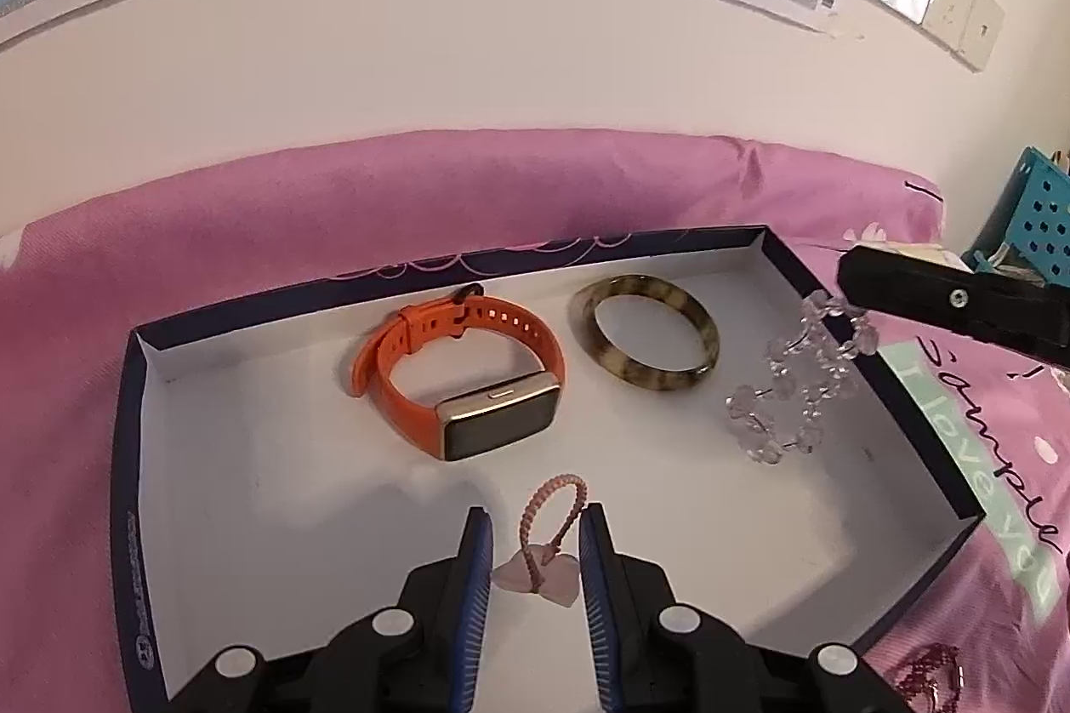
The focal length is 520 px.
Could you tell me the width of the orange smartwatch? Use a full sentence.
The orange smartwatch is approximately 2.6 inches in width.
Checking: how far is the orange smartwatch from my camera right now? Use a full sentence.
The photo places the orange smartwatch at a depth of 6.3 inches.
